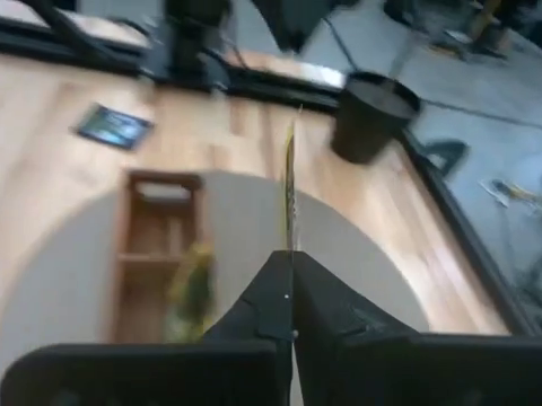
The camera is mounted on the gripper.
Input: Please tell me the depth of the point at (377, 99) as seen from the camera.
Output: 49.2 centimeters
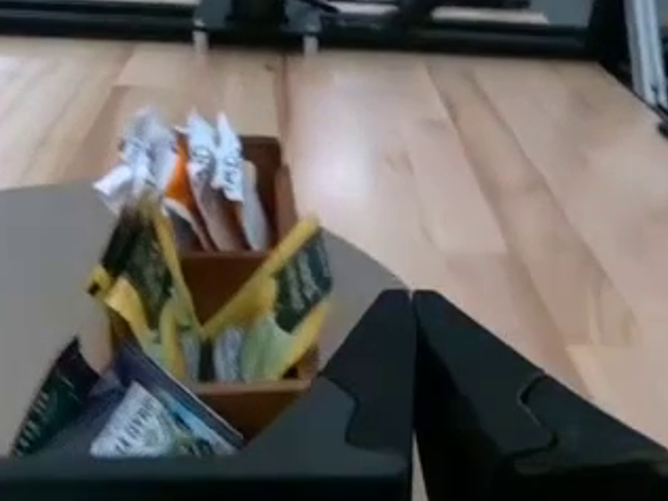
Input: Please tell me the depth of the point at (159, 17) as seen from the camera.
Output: 68.2 centimeters
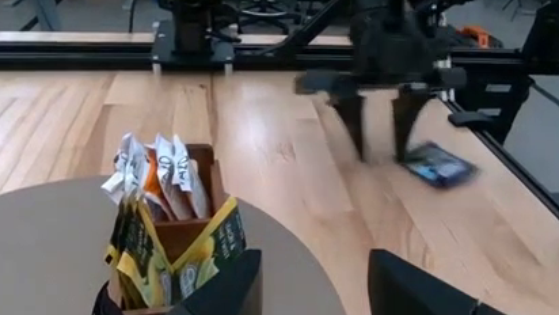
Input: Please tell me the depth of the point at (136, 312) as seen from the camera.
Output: 24.1 centimeters
